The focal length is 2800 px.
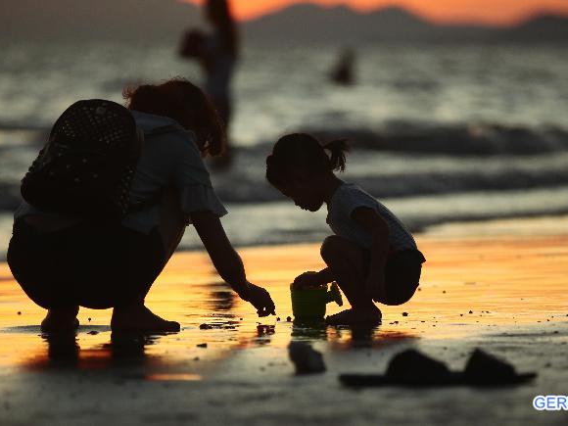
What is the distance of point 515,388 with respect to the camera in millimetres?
8923

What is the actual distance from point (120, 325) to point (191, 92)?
1.07 meters

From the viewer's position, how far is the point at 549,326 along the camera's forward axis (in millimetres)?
12192

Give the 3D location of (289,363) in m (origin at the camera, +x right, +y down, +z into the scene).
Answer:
(0.02, 0.55, 10.23)

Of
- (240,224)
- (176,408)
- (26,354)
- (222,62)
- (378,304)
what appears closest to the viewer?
(176,408)

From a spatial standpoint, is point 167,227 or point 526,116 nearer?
point 167,227

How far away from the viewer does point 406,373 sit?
9.04 meters

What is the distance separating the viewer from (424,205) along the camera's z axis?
104 feet

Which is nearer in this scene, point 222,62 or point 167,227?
point 167,227

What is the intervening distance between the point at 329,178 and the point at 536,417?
16.6 ft

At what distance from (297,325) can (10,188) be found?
19.6m

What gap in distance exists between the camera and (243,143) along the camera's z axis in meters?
54.8

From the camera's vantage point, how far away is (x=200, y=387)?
925cm

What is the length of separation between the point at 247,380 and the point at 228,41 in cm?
2630

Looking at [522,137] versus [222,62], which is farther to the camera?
[522,137]

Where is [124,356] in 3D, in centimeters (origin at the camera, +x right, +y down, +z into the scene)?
(-61, 56, 1083)

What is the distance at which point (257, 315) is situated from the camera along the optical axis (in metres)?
13.6

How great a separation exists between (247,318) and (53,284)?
1.67m

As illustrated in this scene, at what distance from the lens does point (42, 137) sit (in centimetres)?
5846

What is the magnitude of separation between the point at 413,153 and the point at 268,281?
37.4m

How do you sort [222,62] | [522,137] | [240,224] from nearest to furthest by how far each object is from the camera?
[240,224] → [222,62] → [522,137]

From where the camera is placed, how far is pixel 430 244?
72.7 feet

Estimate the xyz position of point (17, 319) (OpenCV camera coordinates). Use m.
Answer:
(-1.30, 0.52, 13.69)
